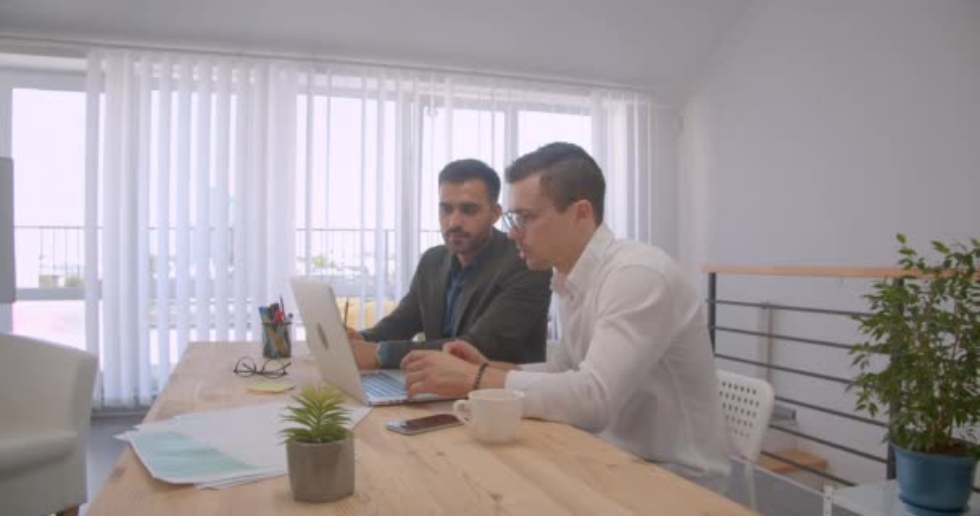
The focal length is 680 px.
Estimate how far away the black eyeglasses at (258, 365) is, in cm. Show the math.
Edge pixels: (233, 366), (288, 369)
Real span ≈ 13.5 cm
Span in the image = sqrt((288 - 233)^2 + (369 - 366)^2) = 55 px
Depth = focal length * real span / span in the image = 680 * 13.5 / 55 = 166.9 cm
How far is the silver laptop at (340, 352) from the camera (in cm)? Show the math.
Edge pixels: (298, 276), (420, 401)
Real span ≈ 35.6 cm
Span in the image = sqrt((420 - 298)^2 + (401 - 276)^2) = 175 px
Depth = focal length * real span / span in the image = 680 * 35.6 / 175 = 138.3 cm
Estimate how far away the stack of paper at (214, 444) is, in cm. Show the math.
Edge pixels: (117, 436), (285, 414)
Real span ≈ 25.2 cm
Span in the image = sqrt((285 - 117)^2 + (436 - 414)^2) = 169 px
Depth = focal length * real span / span in the image = 680 * 25.2 / 169 = 101.4 cm
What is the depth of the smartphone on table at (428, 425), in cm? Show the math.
Edge pixels: (388, 430), (457, 418)
Real span ≈ 11.8 cm
Span in the image = sqrt((457 - 388)^2 + (430 - 418)^2) = 70 px
Depth = focal length * real span / span in the image = 680 * 11.8 / 70 = 114.6 cm
